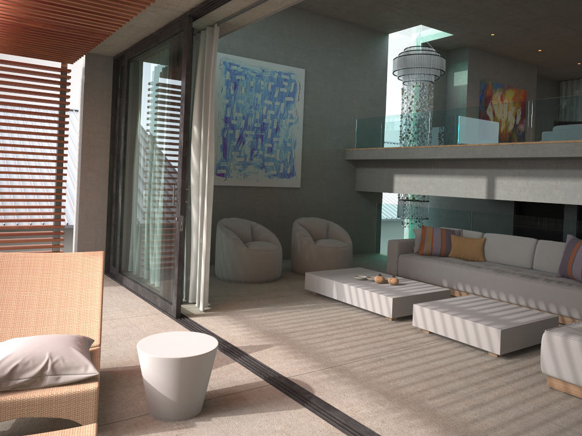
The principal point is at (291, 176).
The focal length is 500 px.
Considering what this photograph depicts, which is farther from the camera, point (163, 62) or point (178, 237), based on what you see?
point (163, 62)

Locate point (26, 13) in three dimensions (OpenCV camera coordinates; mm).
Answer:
(-2371, -1461, 4510)

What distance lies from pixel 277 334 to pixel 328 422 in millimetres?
1589

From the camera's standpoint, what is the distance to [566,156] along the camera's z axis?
6015 millimetres

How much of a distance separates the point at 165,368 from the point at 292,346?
1573 mm

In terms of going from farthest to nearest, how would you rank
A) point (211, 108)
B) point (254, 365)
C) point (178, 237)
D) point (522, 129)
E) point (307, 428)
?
point (522, 129) → point (211, 108) → point (178, 237) → point (254, 365) → point (307, 428)

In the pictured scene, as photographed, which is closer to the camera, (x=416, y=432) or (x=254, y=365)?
(x=416, y=432)

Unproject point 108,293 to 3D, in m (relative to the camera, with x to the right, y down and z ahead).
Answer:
(-2.10, 1.35, 5.78)

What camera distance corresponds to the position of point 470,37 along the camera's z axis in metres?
9.86

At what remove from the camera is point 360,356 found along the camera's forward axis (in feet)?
13.0

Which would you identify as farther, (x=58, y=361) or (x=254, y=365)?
(x=254, y=365)

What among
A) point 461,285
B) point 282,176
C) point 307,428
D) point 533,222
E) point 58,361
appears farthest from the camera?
point 282,176

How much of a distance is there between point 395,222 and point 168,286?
5299 mm

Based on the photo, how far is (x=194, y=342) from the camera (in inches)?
119

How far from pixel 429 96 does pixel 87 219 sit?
264 inches

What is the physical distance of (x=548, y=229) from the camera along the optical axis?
6955 mm

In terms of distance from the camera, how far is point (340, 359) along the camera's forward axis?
3891 mm

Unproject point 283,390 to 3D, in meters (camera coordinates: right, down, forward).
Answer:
(-0.05, 1.40, 3.28)

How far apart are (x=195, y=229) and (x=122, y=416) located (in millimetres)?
2596

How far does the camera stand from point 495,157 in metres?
6.76

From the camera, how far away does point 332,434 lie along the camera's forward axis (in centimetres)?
277

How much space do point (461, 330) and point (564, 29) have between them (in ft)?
23.7

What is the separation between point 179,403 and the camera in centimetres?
283
